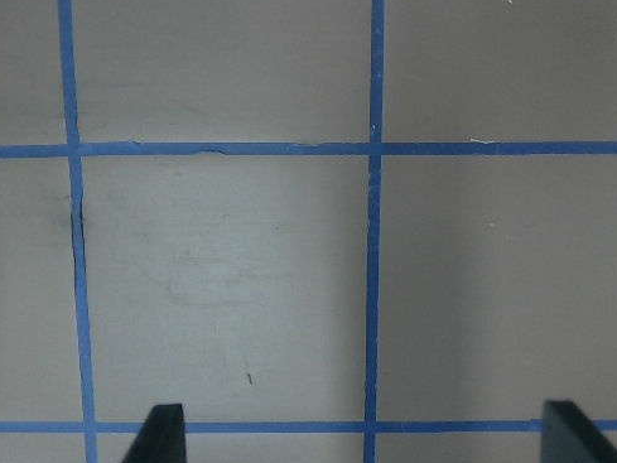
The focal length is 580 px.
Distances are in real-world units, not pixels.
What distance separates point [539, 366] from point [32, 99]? 46.8 cm
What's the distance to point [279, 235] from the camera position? 47.6 cm
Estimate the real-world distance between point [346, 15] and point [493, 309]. 26.7 cm
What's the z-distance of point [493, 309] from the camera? 48.7 cm
